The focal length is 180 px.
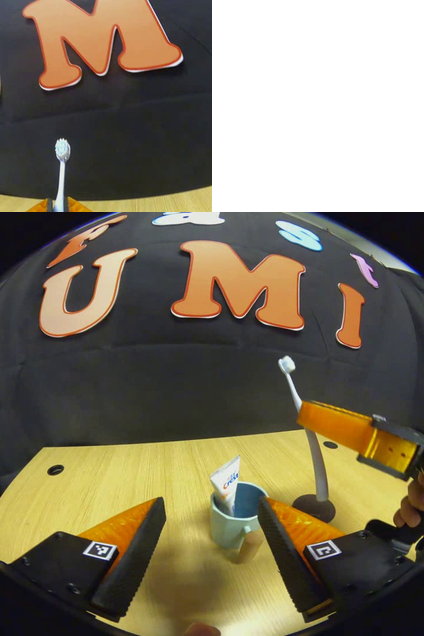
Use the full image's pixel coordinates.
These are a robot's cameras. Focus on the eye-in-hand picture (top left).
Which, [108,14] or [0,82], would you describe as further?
[0,82]

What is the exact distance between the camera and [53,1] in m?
0.43

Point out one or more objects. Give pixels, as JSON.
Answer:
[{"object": "white toothbrush", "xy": [60, 178]}]

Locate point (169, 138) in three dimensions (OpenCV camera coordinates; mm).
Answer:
(158, 83, 412)

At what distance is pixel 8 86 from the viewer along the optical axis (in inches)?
19.00

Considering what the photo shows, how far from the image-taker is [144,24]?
0.39 meters

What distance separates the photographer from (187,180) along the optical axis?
1.358 feet

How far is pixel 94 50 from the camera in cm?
42.1

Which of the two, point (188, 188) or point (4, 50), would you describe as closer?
point (188, 188)

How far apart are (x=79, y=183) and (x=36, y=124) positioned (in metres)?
0.23

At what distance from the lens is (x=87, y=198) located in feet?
1.55

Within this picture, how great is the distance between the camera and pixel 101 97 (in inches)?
17.10

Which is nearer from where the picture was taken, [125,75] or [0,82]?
[125,75]

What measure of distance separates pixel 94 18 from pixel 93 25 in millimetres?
24

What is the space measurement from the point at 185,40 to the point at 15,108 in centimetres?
51.2

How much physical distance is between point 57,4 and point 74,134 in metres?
0.42

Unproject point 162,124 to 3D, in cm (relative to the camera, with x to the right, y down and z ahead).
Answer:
(13.7, 4.6, 41.1)

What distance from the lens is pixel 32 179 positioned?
0.50 meters
